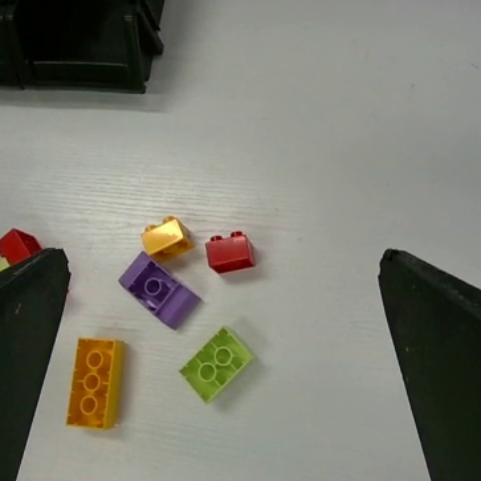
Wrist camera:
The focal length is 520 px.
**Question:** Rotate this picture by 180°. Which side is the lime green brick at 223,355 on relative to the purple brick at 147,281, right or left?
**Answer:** left

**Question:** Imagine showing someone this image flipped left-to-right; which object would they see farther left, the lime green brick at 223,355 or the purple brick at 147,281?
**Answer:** the lime green brick

